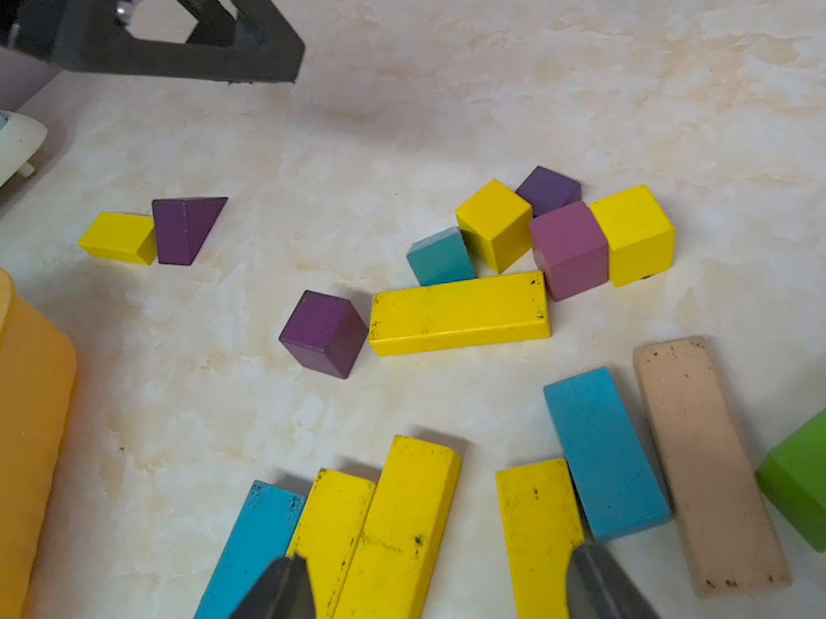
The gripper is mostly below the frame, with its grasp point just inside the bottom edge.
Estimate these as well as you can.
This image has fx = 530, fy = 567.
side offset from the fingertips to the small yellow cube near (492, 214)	Right: 26 mm.
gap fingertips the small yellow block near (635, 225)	196 mm.
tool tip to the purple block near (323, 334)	180 mm.
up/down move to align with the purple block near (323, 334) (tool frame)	Down: 53 mm.
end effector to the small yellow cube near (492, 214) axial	201 mm.
